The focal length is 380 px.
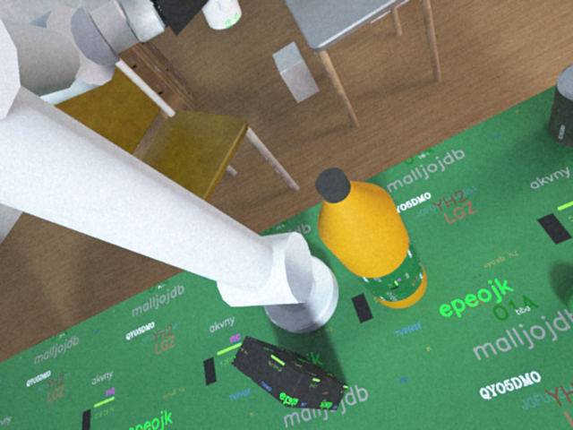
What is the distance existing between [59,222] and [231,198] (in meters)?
1.536

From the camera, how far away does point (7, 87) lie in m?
0.205

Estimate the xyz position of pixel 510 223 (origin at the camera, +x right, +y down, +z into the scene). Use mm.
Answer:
(333, 13, 560)

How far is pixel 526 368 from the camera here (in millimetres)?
477

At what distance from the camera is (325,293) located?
0.602 m

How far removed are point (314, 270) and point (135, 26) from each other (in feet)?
1.430

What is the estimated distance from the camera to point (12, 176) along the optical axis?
230 millimetres

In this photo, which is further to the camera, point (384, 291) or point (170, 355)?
point (170, 355)

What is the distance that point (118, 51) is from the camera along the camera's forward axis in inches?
20.46

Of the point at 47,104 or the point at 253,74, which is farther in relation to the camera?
the point at 253,74

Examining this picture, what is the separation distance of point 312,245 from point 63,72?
456mm

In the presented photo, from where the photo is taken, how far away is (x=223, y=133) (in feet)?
4.334

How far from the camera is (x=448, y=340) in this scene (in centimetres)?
52.8

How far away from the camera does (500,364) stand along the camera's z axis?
1.610 ft

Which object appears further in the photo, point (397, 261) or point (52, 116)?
point (397, 261)

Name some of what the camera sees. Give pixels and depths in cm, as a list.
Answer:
- box [288,376]: 43.1 cm
- bottle [370,238]: 38.1 cm

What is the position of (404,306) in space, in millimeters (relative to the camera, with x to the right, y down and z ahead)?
(178, 139, 570)

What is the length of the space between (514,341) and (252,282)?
0.352 m
